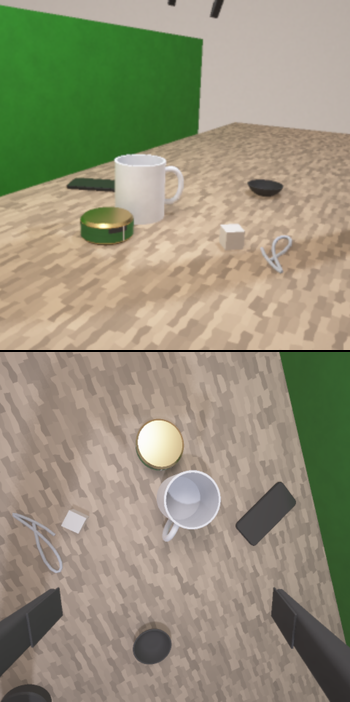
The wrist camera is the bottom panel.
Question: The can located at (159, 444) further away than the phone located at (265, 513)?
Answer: No.

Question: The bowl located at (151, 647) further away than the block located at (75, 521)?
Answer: Yes.

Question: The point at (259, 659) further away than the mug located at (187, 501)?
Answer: Yes.

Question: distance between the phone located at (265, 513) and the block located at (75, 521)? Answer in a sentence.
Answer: The actual distance between the phone located at (265, 513) and the block located at (75, 521) is close to 37.7 centimetres.

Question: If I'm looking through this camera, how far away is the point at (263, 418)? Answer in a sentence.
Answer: The point at (263, 418) appears at a camera distance of 46.0 centimetres.

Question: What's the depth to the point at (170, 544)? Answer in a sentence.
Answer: From the viewpoint of this photo, the point at (170, 544) is 46.4 centimetres away.

